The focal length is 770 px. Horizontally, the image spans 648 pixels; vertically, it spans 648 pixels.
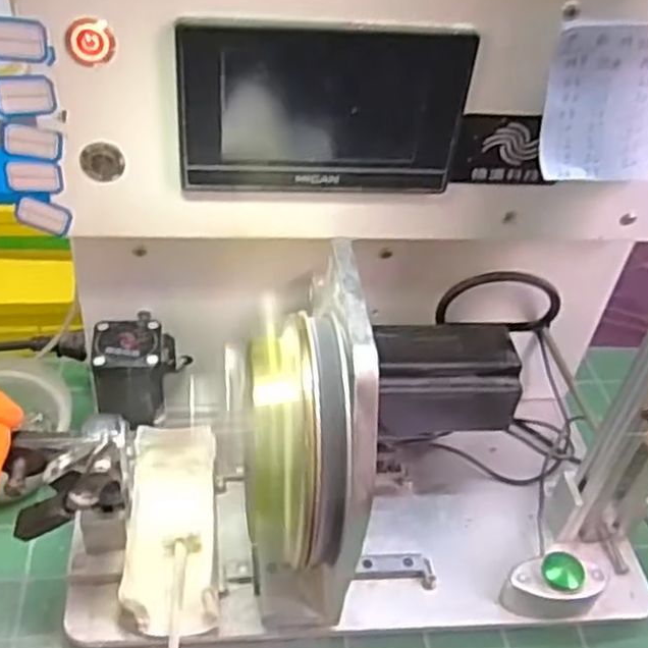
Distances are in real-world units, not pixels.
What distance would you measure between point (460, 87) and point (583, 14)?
0.204 feet

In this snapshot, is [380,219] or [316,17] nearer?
[316,17]

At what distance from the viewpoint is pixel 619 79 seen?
1.246ft

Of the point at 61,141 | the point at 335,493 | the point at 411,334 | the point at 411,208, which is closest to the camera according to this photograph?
the point at 335,493

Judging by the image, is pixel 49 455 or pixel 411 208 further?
pixel 411 208

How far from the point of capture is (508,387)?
18.34 inches

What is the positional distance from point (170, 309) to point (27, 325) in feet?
0.532

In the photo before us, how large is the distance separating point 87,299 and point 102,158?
0.125 metres

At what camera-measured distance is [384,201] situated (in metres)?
0.416

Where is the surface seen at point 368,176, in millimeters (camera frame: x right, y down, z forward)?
(22, -75, 397)

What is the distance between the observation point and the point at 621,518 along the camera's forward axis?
493 mm

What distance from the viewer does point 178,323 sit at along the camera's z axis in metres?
0.492

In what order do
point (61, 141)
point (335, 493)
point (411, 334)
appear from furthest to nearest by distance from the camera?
point (411, 334) → point (61, 141) → point (335, 493)

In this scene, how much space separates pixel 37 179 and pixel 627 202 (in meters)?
0.313

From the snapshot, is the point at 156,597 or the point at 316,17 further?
the point at 156,597

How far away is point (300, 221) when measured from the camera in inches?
16.47

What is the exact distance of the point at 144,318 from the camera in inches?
19.15

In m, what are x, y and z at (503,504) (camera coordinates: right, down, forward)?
(0.118, 0.119, 0.512)

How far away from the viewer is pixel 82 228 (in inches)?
15.79

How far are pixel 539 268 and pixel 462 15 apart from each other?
20.8 centimetres

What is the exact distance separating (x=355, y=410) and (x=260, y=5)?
17.9cm

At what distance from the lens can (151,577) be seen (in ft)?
1.454

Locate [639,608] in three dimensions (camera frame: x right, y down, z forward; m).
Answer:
(0.185, 0.168, 0.462)
